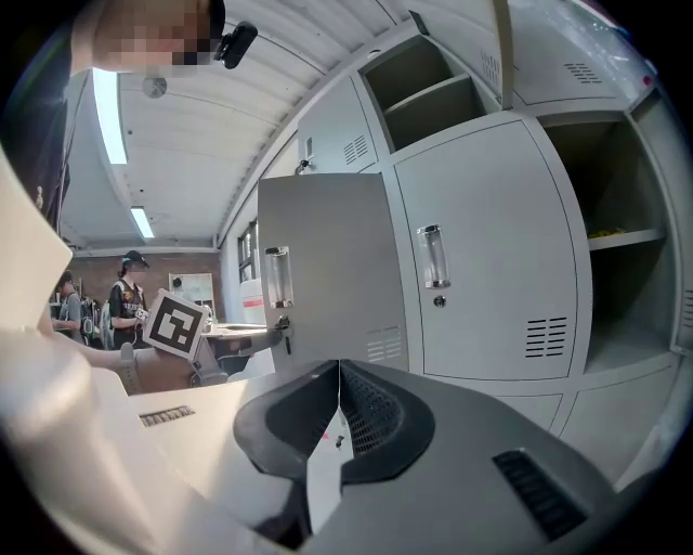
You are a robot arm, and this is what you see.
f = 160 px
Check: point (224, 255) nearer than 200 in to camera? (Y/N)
Y.
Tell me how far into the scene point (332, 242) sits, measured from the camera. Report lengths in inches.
11.4 in.
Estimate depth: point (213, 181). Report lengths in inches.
71.5 in.
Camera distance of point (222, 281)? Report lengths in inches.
138.7 in.
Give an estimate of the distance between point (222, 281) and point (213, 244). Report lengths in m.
0.951 m.
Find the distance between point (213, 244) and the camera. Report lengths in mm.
3416 mm.
